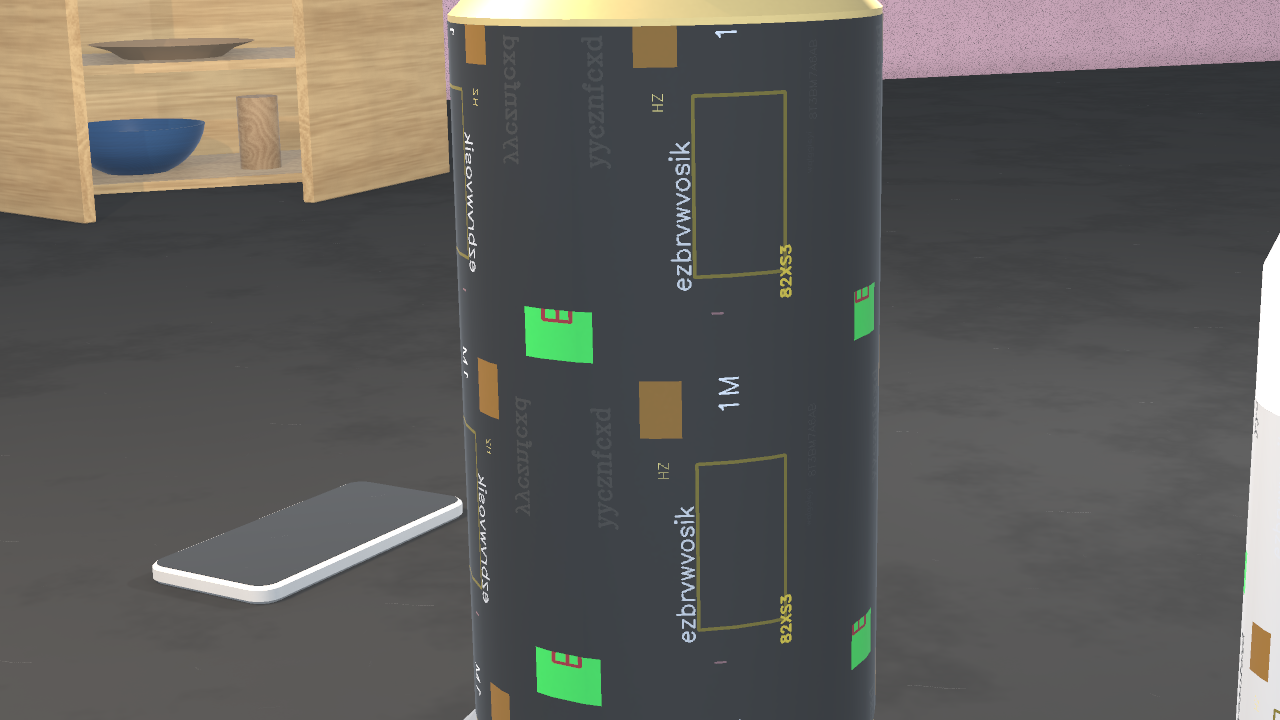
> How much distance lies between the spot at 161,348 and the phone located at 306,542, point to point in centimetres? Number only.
49.7
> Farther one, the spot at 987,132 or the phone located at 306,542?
spot at 987,132
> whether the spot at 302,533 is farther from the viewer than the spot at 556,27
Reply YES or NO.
YES
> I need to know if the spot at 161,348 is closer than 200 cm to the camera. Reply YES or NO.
YES
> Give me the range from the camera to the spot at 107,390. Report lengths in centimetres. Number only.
116.6
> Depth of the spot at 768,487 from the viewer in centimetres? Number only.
26.3
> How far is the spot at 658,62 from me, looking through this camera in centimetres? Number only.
24.7
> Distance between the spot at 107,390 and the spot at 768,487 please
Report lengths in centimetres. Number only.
97.1
